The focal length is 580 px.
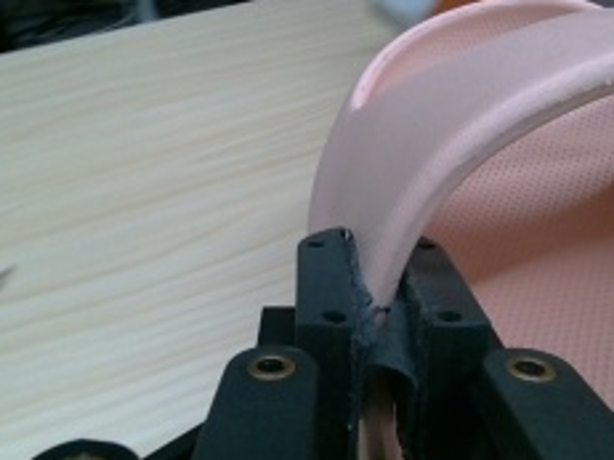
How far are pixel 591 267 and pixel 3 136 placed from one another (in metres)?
0.288

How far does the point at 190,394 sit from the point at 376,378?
118 millimetres

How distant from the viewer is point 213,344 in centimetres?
20.1

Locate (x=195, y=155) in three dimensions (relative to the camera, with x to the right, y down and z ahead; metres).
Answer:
(-0.054, -0.036, 0.286)

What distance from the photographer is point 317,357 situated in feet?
0.256

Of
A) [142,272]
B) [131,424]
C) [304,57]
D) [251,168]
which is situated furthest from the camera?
[304,57]

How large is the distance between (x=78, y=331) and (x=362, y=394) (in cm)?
15.6

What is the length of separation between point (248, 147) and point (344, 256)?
0.199 m

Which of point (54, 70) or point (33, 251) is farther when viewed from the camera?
point (54, 70)

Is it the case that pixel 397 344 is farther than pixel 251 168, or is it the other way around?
pixel 251 168

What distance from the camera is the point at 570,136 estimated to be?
18.8 cm

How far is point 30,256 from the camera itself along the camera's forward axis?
0.239m

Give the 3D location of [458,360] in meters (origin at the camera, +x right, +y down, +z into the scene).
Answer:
(0.020, 0.017, 0.076)

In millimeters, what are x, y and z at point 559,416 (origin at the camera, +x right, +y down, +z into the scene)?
(28, 20, 62)

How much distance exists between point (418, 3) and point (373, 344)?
34.8 centimetres

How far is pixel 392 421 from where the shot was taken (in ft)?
0.270

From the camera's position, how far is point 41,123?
316mm

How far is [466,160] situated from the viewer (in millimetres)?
89

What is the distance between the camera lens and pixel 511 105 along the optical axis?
0.290 feet

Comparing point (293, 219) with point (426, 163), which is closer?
point (426, 163)

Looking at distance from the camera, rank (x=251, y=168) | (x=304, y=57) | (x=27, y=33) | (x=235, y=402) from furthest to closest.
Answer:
(x=27, y=33) → (x=304, y=57) → (x=251, y=168) → (x=235, y=402)

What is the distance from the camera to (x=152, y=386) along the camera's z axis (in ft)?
0.621

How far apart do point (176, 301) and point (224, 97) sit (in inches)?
5.88
